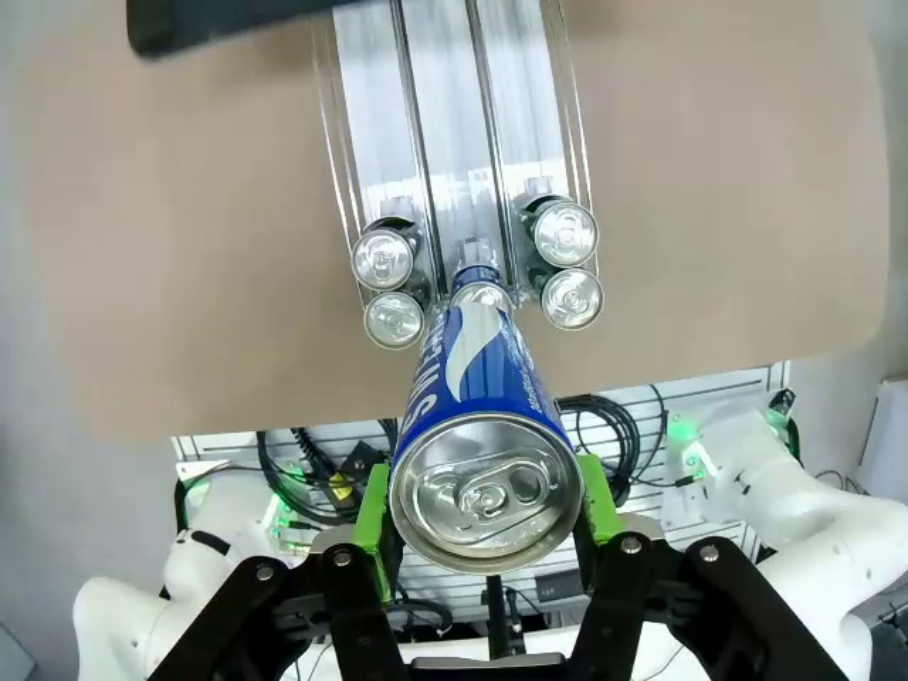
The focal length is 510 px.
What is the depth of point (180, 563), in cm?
57.9
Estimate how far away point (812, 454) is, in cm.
161.7
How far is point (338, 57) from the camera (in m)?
0.468
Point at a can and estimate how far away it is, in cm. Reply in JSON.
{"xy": [569, 291], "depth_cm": 40.2}
